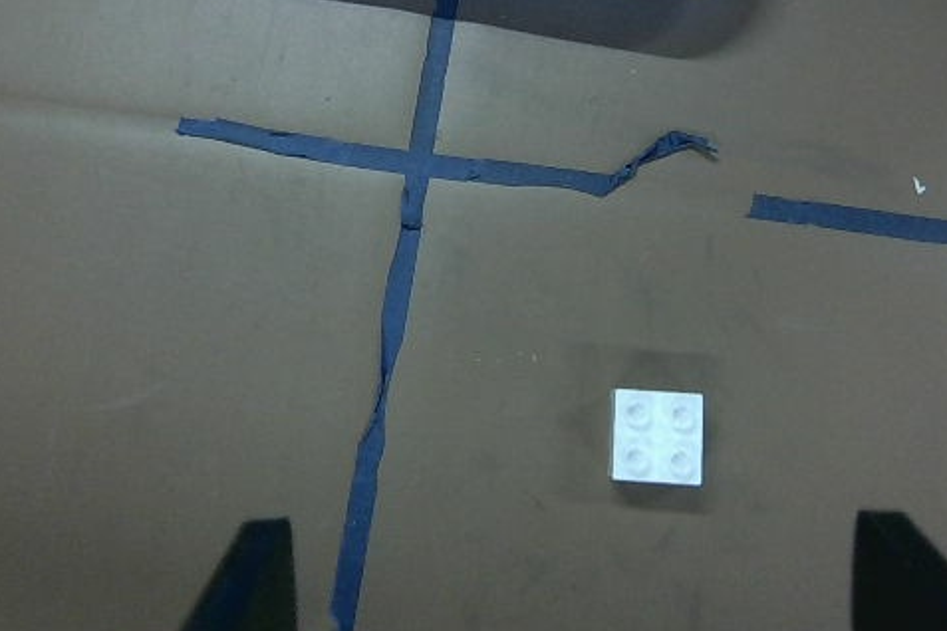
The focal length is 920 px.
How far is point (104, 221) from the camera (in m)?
0.374
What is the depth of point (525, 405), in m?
0.353
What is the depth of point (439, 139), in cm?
37.8
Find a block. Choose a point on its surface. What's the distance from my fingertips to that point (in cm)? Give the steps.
Where the fingertips would meet: pixel (568, 538), depth: about 16.0 cm
Block: pixel (658, 425), depth: about 33.0 cm
Forward = object depth - fingertip depth = 33.0 - 16.0 = 17.0 cm
Right of the fingertips: about 4.5 cm
Down from the fingertips: about 2.1 cm
Straight-line distance = sqrt(forward^2 + right^2 + down^2) = sqrt(17.0^2 + 4.5^2 + 2.1^2) = 17.7 cm
